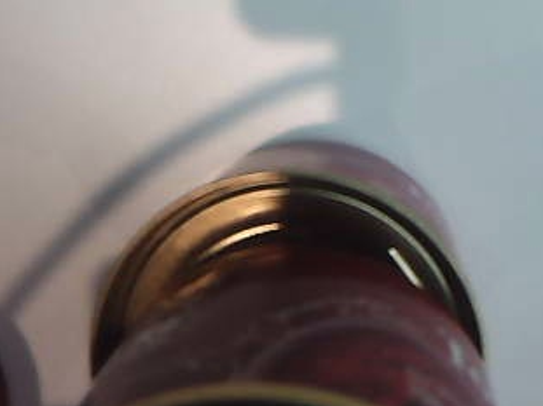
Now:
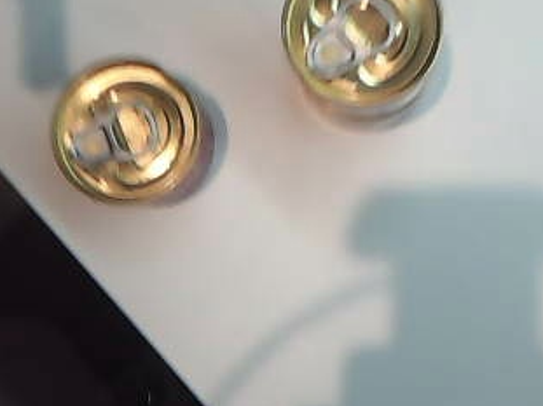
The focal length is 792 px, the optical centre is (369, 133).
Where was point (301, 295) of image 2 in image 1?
out of view
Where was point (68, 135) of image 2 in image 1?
out of view
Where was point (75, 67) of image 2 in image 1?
out of view
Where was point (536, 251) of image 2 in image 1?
out of view
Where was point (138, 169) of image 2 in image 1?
out of view
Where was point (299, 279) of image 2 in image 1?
out of view
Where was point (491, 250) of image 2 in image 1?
out of view
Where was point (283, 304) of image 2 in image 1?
out of view
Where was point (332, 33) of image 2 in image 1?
out of view
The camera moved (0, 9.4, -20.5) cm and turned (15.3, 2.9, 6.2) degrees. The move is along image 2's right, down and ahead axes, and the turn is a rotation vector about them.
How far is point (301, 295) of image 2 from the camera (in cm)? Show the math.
Match in image 1: out of view, so can't triangulate
Depth: about 32.6 cm
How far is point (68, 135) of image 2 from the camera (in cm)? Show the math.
Match in image 1: out of view, so can't triangulate
Depth: about 29.4 cm
